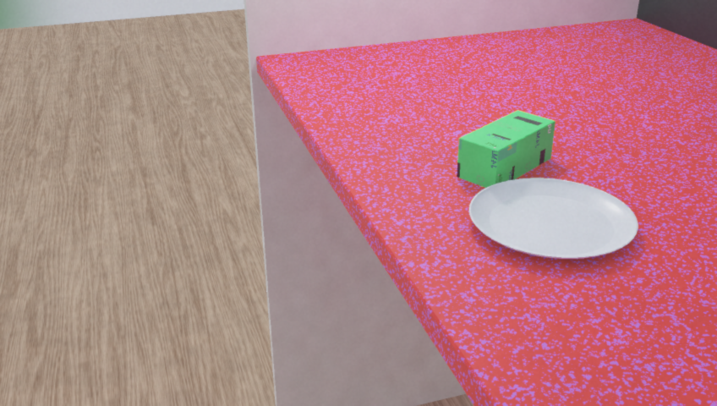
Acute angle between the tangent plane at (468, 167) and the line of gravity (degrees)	0°
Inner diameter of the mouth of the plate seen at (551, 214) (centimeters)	16.3 cm
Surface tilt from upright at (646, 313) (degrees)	90°
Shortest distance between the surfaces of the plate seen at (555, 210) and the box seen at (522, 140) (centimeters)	0.6 cm
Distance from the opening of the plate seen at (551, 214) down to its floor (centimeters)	1.1 cm
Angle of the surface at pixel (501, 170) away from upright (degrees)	0°
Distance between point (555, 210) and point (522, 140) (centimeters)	9.7 cm
